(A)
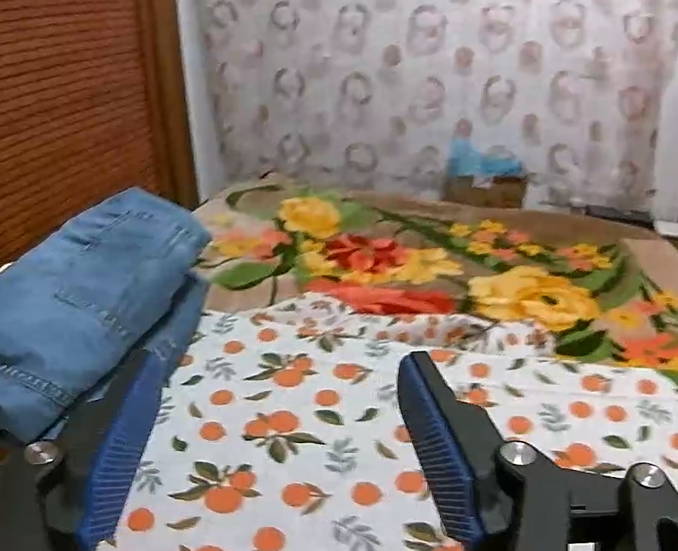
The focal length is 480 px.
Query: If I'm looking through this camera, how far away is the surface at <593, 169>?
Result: 1.88 meters.
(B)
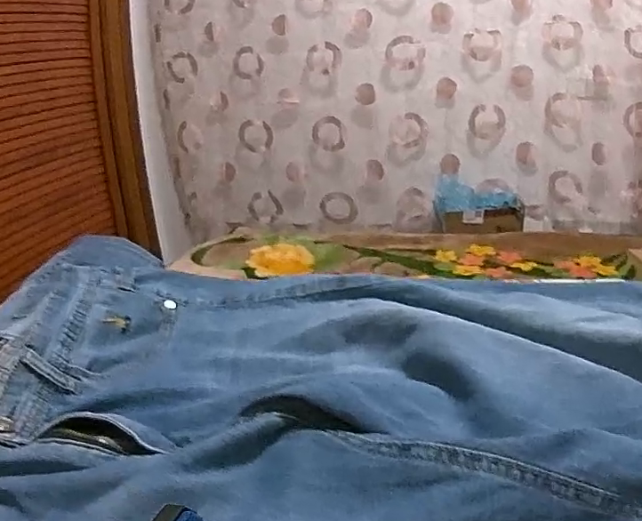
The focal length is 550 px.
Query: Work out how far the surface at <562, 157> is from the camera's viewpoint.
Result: 1.93 meters.
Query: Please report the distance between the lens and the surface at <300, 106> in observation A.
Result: 2.09 meters.
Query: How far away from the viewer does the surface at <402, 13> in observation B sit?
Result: 1.98 meters.
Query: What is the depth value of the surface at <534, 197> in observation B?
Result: 2.01 meters.
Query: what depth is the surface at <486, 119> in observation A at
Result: 1.92 meters.
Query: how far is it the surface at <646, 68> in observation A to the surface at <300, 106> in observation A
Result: 1.62 meters.
